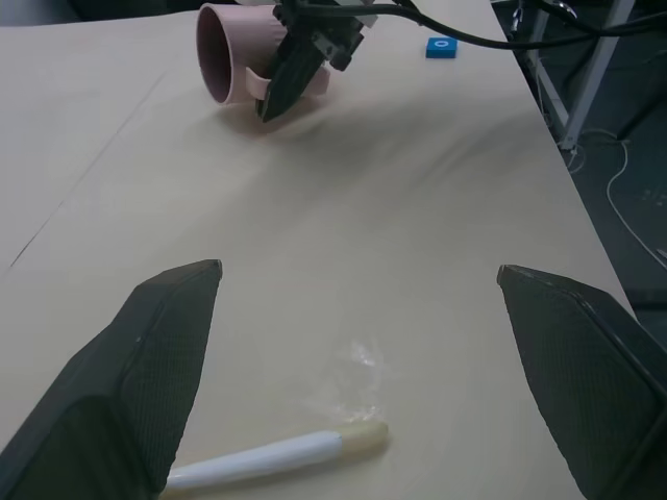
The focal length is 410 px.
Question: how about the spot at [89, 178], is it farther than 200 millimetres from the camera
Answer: Yes

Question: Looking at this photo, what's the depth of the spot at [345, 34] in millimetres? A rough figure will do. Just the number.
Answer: 303

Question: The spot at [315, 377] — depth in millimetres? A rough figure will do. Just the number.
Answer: 212

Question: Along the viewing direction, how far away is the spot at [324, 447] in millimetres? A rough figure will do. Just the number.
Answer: 187

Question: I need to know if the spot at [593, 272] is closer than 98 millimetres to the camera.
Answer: No

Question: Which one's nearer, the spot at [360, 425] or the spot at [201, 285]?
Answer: spot at [201, 285]

